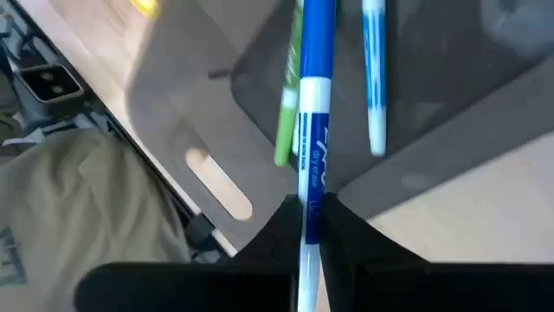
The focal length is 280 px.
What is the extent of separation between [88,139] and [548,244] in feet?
1.448

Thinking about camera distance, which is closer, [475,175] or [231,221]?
[475,175]

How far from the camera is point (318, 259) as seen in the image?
96mm

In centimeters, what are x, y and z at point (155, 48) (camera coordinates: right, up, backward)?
(-10.7, 9.5, -24.1)

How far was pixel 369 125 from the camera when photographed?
171 millimetres

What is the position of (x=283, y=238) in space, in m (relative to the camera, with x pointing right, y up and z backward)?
(0.001, -0.020, -0.068)

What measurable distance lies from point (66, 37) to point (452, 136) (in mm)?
384

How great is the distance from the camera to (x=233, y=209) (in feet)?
0.921

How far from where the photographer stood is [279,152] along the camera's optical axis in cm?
19.7

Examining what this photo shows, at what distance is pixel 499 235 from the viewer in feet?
0.520

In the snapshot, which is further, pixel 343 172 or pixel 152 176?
pixel 152 176

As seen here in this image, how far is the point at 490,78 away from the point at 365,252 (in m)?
0.121

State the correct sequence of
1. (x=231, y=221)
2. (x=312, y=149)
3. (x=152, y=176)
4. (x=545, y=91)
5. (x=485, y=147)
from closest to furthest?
(x=312, y=149) < (x=545, y=91) < (x=485, y=147) < (x=231, y=221) < (x=152, y=176)

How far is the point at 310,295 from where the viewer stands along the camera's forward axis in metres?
0.098

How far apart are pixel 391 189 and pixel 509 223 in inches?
2.50

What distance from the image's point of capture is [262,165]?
0.760ft

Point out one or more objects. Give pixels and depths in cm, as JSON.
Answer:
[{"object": "green marker", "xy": [286, 113], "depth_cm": 17.9}, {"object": "blue cap", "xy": [318, 45], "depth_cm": 8.7}]

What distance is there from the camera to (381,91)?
150mm
